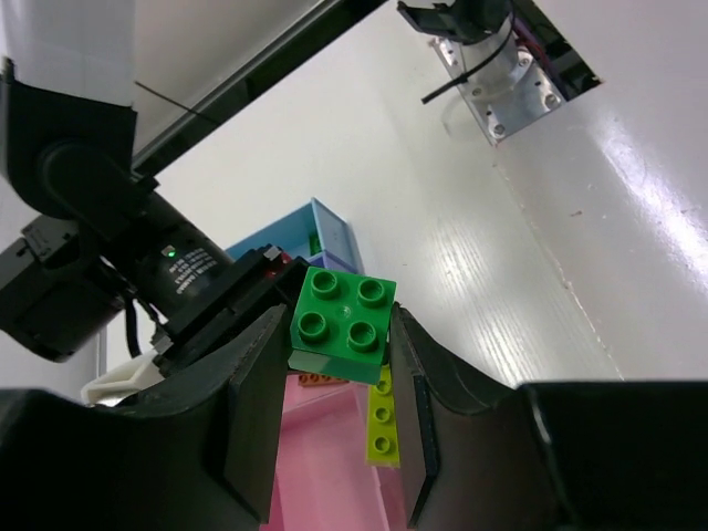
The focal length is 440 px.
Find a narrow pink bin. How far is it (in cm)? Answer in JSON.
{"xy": [328, 489], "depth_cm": 46.1}
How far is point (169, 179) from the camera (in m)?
0.813
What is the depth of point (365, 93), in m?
0.626
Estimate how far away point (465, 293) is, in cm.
45.8
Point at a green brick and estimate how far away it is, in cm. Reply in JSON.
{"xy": [343, 310], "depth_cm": 14.1}
